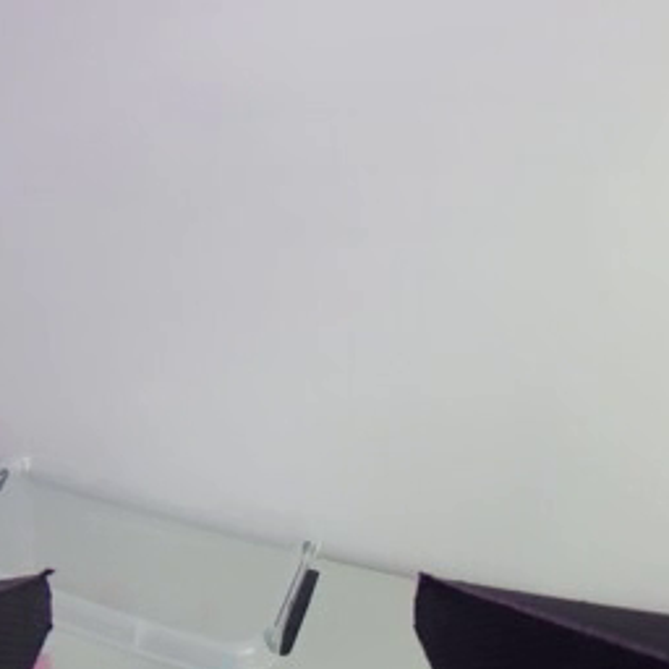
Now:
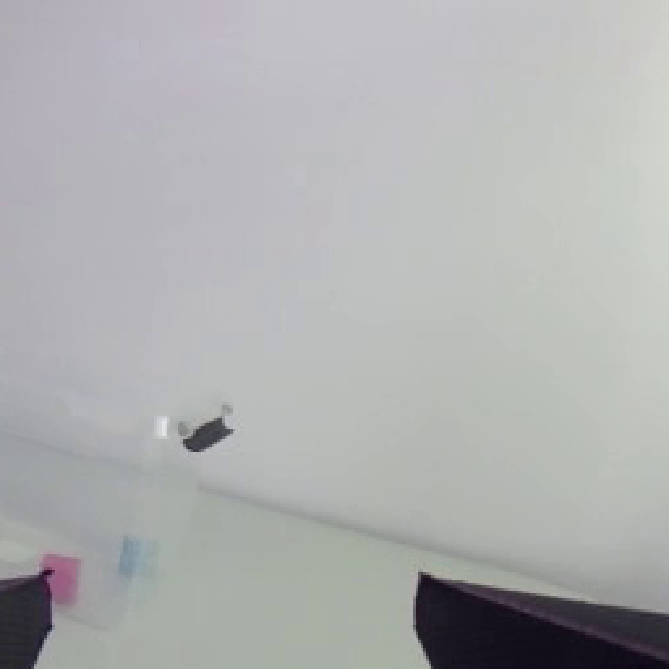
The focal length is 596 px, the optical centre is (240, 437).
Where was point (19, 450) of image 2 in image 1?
[77, 647]
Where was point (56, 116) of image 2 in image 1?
[61, 129]
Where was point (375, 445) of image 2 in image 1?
[457, 497]
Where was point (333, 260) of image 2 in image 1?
[406, 293]
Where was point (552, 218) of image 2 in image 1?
[653, 237]
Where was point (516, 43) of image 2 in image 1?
[602, 19]
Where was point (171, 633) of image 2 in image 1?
out of view
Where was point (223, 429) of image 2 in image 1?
[307, 586]
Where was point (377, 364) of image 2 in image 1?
[460, 411]
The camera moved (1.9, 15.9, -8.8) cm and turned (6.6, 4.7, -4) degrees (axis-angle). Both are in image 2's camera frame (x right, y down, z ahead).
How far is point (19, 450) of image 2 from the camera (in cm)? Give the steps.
Match in image 1: (77, 647)
Lens distortion: too large to triangulate
Estimated depth ~ 42.2 cm
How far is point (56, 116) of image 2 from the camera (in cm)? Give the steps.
Match in image 1: (61, 129)
Lens distortion: too large to triangulate
Estimated depth ~ 82.2 cm
